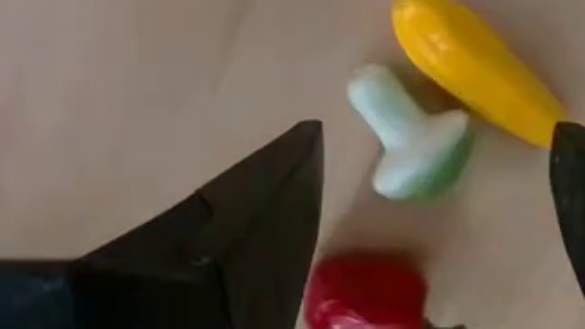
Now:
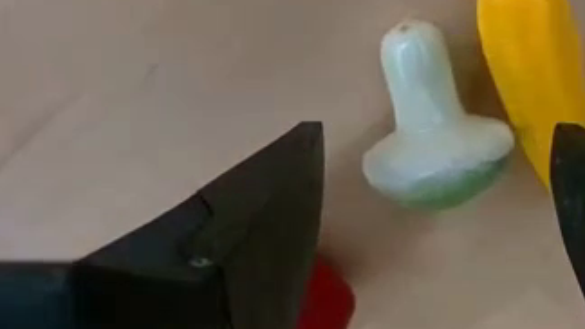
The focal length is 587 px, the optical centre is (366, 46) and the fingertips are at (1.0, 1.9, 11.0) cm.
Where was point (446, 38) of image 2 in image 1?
[390, 67]
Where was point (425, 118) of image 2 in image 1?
[401, 133]
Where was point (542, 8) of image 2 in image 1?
[439, 23]
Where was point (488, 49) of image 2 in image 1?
[420, 65]
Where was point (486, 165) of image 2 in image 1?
[451, 149]
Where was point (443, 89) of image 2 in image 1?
[404, 106]
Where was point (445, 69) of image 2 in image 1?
[399, 91]
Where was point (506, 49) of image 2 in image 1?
[430, 61]
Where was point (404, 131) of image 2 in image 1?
[391, 148]
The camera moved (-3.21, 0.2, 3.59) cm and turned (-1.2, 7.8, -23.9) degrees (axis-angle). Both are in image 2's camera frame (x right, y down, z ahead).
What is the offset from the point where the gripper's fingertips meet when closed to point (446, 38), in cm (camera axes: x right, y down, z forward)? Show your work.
In image 1: (390, 67)
Lens distortion: small
Corrected for the turn = (390, 67) rotated by (1.2, -7.8, 23.9) degrees = (304, 47)
Parallax in x = 304 − 446 = -142 px
Pixels from centre = 304 − 366 = -62 px
Depth = (focal length × move right − pixels from centre × move ahead) ÷ parallax = (587 × (-3.21) − (-62) × 3.59) ÷ (-142) = (-1884.27 − (-222.58)) ÷ (-142) = -1661.69 ÷ (-142) = 11.7 cm
Right of the camera = (x − centre x) × depth ÷ focal length = (446 − 366) × 11.7 ÷ 587 = 1.6 cm
Down from the camera = (y − centre y) × depth ÷ focal length = (38 − 46) × 11.7 ÷ 587 = -0.2 cm
From the fingertips = (right, down, depth) − fingertips = (1.6, -0.2, 11.7) − (1.0, 1.9, 11.0) = (0.6, -2.1, 0.7) cm
Between the fingers? maybe
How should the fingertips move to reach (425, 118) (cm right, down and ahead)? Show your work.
In image 1: (401, 133)
Lens distortion: small
Corrected for the turn = (401, 133) rotated by (1.2, -7.8, 23.9) degrees = (287, 111)
Parallax in x = 287 − 425 = -138 px
Pixels from centre = 287 − 366 = -79 px
Depth = (focal length × move right − pixels from centre × move ahead) ÷ parallax = (587 × (-3.21) − (-79) × 3.59) ÷ (-138) = (-1884.27 − (-283.61)) ÷ (-138) = -1600.66 ÷ (-138) = 11.6 cm
Right of the camera = (x − centre x) × depth ÷ focal length = (425 − 366) × 11.6 ÷ 587 = 1.2 cm
Down from the camera = (y − centre y) × depth ÷ focal length = (118 − 46) × 11.6 ÷ 587 = 1.4 cm
From the fingertips = (right, down, depth) − fingertips = (1.2, 1.4, 11.6) − (1.0, 1.9, 11.0) = (0.2, -0.5, 0.6) cm
Between the fingers? maybe
